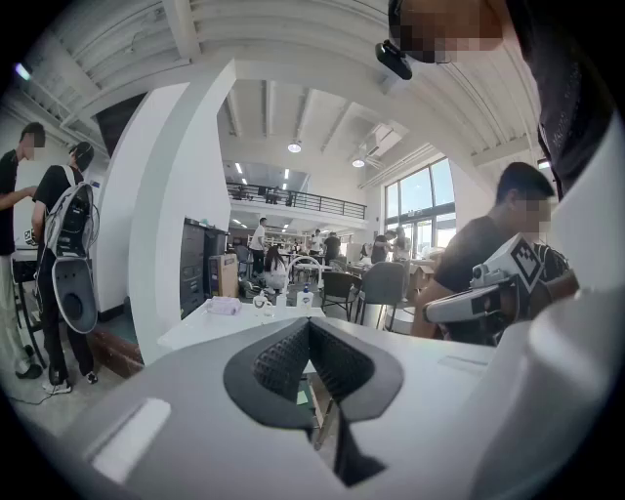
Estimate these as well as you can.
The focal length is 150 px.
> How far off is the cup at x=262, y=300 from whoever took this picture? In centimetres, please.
72.8 cm
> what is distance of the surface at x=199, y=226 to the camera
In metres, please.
1.167 m
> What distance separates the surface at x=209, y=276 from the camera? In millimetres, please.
1523 mm
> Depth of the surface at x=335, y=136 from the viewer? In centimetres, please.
568.1 cm
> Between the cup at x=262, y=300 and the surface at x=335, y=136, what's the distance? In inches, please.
290.4 in
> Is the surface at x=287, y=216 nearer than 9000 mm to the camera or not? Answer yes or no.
yes
